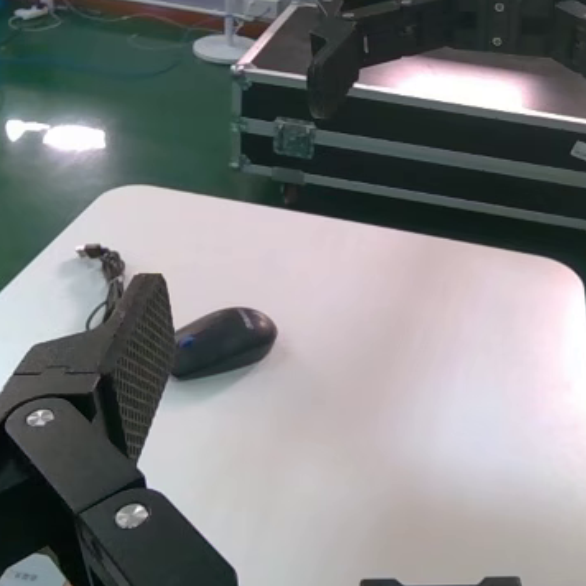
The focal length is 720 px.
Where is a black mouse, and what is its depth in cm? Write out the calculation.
Location: (226, 339)
Endpoints: (215, 313), (229, 369)
Apparent size = √((229 - 215)² + (369 - 313)²) = 58 px
True size ≈ 5.1 cm
Depth = focal length × true size / apparent size = 720 × 5.1 / 58 = 63.3 cm
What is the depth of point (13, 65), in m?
3.161
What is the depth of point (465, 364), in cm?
65.7
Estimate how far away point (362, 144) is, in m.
2.113
